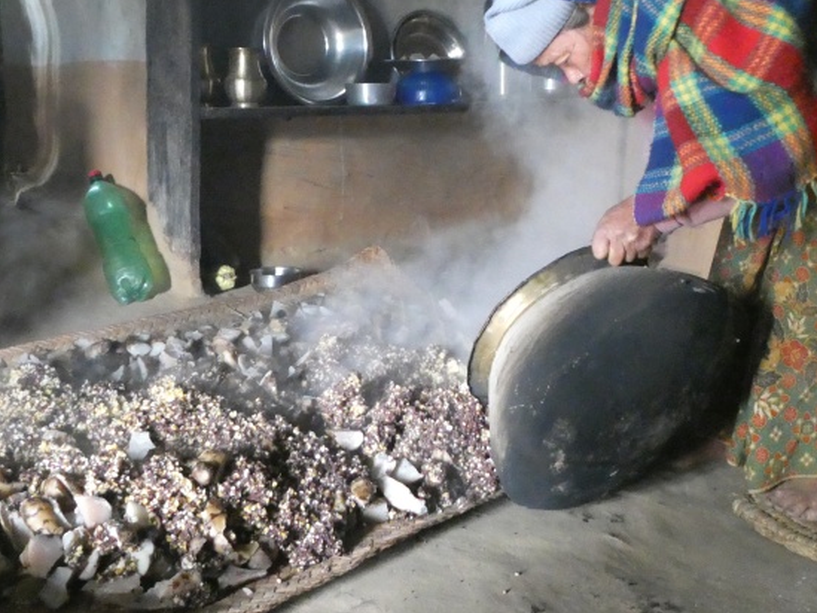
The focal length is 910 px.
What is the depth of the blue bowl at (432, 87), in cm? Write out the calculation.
Endpoints: (396, 89), (460, 89)
Actual span ≈ 22.4 cm
Span in pixels = 460 - 396 = 64 px
Depth = focal length · actual span / span in pixels = 910 · 22.4 / 64 = 318.5 cm
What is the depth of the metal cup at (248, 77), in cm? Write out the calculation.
Endpoints: (246, 46), (246, 108)
Actual span ≈ 19.6 cm
Span in pixels = 108 - 46 = 62 px
Depth = focal length · actual span / span in pixels = 910 · 19.6 / 62 = 287.7 cm
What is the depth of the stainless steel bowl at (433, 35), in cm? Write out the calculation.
Endpoints: (392, 39), (464, 39)
Actual span ≈ 27.3 cm
Span in pixels = 464 - 392 = 72 px
Depth = focal length · actual span / span in pixels = 910 · 27.3 / 72 = 345.0 cm
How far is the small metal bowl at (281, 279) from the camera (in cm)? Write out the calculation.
Endpoints: (251, 278), (305, 276)
Actual span ≈ 18.1 cm
Span in pixels = √((305 - 251)² + (278 - 276)²) = 54 px
Depth = focal length · actual span / span in pixels = 910 · 18.1 / 54 = 305.0 cm
